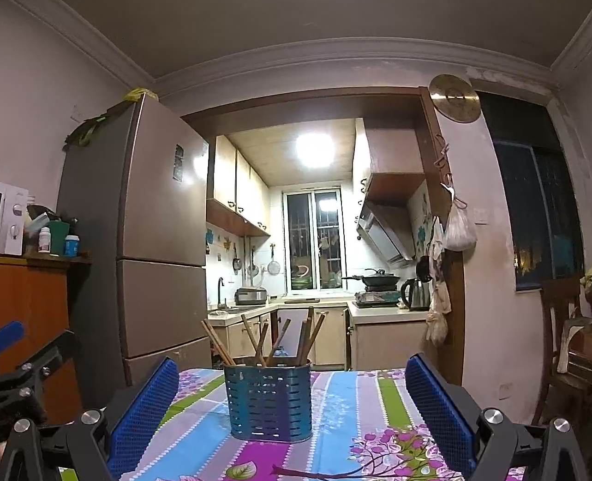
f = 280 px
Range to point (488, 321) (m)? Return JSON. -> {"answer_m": 1.20}
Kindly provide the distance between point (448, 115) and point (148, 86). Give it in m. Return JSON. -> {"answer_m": 2.05}
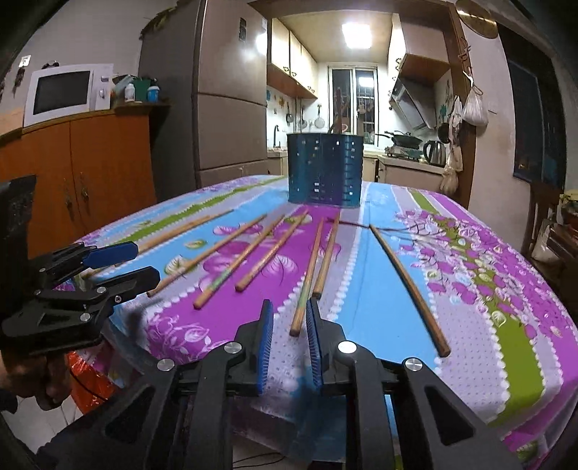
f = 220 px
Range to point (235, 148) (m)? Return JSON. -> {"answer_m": 1.01}
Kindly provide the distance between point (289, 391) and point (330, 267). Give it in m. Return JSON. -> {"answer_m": 0.13}
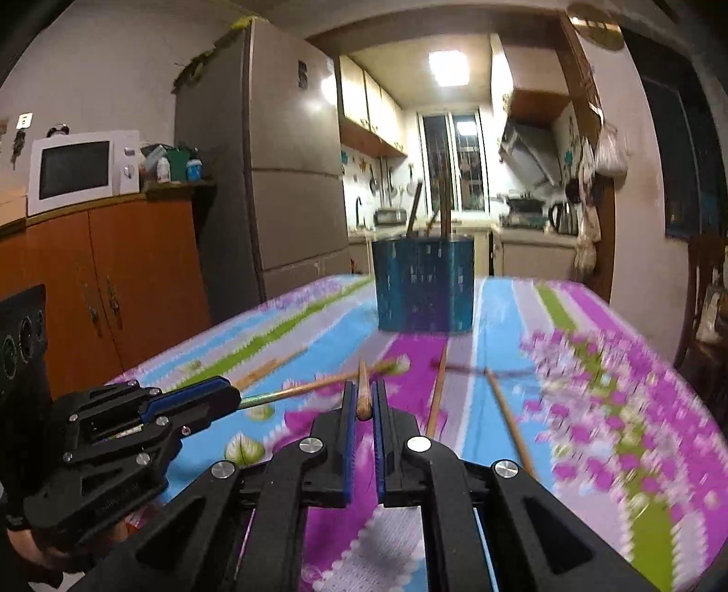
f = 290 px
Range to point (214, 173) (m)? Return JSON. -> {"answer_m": 0.91}
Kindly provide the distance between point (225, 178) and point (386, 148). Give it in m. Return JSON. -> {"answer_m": 2.31}
